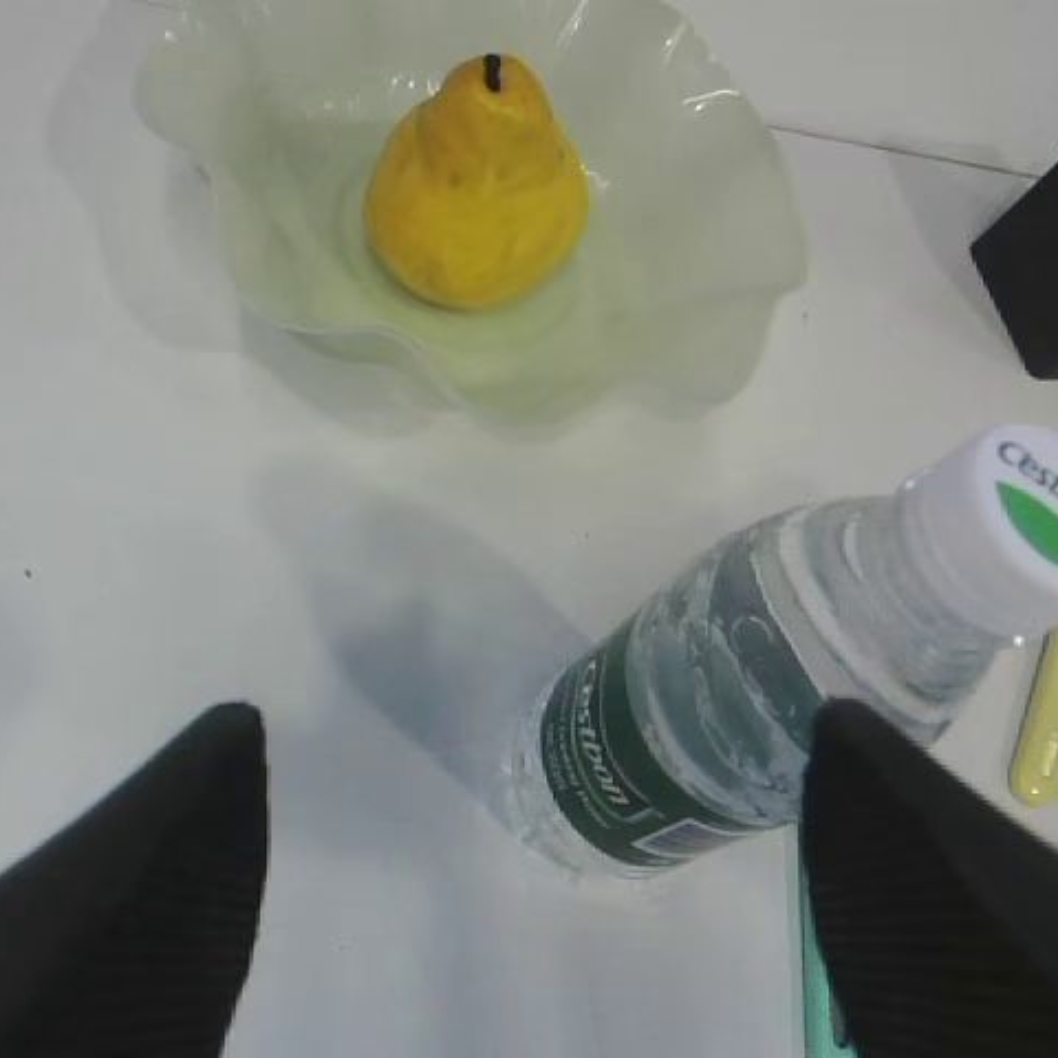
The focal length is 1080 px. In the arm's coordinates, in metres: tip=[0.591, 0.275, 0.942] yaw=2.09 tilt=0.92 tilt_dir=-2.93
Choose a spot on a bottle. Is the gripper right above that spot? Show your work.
Bottle: pixel (662, 750)
Spot straight below the gripper: (254, 946)
Error right in the image ≈ 0.066 m
Error up in the image ≈ 0.033 m
Image right, in the arm's axes = (cos(yaw), sin(yaw)) = (cos(2.09), sin(2.09)) = (-0.496, 0.868)
Image up, in the arm's axes = (-sin(yaw), cos(yaw)) = (-0.868, -0.496)
Move = error right × image right + error up × image up = 0.066 × (-0.496, 0.868) + 0.033 × (-0.868, -0.496) = (-0.061, 0.041) m
New position = tip + move = (0.591, 0.275) + (-0.061, 0.041) = (0.530, 0.316) m
Distance to move = √((-0.061)² + 0.041²) = 0.073 m
Lined up (within 0.02 m)? 0.073 ≥ 0.02, so no
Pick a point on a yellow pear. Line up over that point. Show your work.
Yellow pear: pixel (477, 197)
Spot straight below the gripper: (254, 946)
Error right in the image ≈ 0.031 m
Error up in the image ≈ 0.208 m
Image right, in the arm's axes = (cos(yaw), sin(yaw)) = (cos(2.09), sin(2.09)) = (-0.496, 0.868)
Image up, in the arm's axes = (-sin(yaw), cos(yaw)) = (-0.868, -0.496)
Move = error right × image right + error up × image up = 0.031 × (-0.496, 0.868) + 0.208 × (-0.868, -0.496) = (-0.196, -0.076) m
New position = tip + move = (0.591, 0.275) + (-0.196, -0.076) = (0.395, 0.199) m
Distance to move = √((-0.196)² + (-0.076)²) = 0.210 m
Already lined up (within 0.02 m)? 0.210 ≥ 0.02, so no
